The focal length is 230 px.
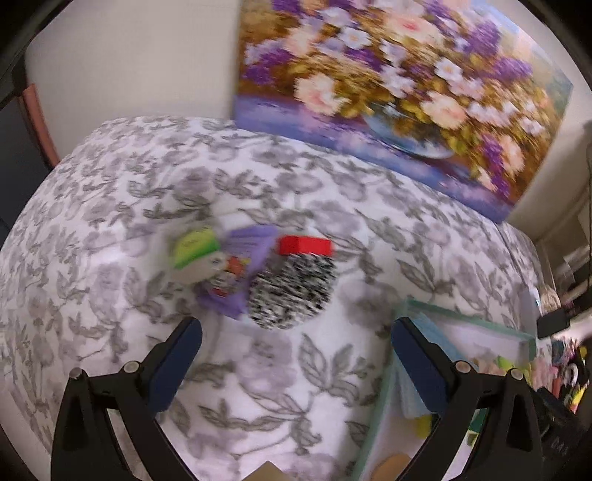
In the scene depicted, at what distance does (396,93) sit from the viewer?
256mm

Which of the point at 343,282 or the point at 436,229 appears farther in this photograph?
the point at 436,229

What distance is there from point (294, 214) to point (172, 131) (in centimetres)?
34.3

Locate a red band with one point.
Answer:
(306, 246)

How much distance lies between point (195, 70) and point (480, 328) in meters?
0.675

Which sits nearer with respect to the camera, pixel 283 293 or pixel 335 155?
pixel 283 293

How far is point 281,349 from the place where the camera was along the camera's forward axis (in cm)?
19.9

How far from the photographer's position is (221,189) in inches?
11.47

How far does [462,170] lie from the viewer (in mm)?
301

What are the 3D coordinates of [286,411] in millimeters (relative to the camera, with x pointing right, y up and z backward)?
(-8, -141, -170)

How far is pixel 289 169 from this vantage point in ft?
1.065

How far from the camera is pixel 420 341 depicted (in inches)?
3.29

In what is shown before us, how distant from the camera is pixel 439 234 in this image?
11.51 inches

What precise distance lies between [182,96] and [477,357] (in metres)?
0.726

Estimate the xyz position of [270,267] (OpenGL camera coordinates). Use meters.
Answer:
(-0.025, -0.013, -0.229)

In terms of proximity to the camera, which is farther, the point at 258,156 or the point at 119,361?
the point at 258,156

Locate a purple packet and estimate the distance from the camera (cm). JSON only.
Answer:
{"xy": [236, 273], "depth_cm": 20.0}

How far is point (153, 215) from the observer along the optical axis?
0.849ft

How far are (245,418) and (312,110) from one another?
0.423 meters
